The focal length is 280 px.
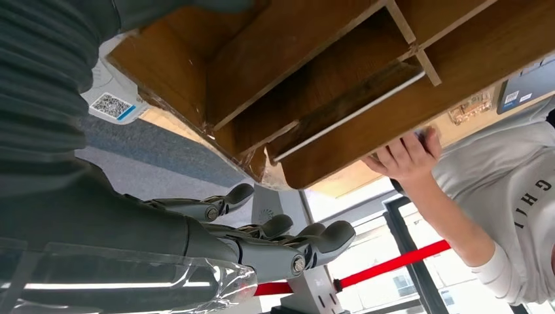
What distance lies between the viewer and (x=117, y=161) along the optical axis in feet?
5.055

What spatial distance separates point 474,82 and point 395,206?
349.9 cm

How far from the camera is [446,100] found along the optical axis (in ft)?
0.422

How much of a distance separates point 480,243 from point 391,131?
0.678 metres

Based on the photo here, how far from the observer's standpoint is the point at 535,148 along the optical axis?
781 millimetres

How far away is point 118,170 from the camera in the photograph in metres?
1.601

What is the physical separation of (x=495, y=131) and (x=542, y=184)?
0.590ft

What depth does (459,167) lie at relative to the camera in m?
0.849

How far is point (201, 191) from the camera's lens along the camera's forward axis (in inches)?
79.69

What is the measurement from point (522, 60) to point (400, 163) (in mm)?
372

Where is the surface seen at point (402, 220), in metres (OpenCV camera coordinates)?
(1.480, 0.699, 3.291)

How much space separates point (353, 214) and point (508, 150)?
104.00 inches

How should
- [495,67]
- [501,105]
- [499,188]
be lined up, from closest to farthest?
[495,67] < [501,105] < [499,188]

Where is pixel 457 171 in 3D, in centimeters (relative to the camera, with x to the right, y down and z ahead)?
(55.1, 3.2, 85.4)

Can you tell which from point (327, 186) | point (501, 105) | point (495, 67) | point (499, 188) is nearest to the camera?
point (495, 67)

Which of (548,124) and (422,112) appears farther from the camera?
(548,124)

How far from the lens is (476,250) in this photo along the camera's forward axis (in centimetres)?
64.6

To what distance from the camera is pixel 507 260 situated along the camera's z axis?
2.252 ft

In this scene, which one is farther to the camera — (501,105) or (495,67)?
(501,105)

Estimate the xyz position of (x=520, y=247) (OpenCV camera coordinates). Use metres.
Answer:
(0.628, 0.224, 0.718)

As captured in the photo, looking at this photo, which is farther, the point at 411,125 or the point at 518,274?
the point at 518,274

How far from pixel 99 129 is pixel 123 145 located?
0.483 feet

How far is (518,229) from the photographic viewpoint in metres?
0.731
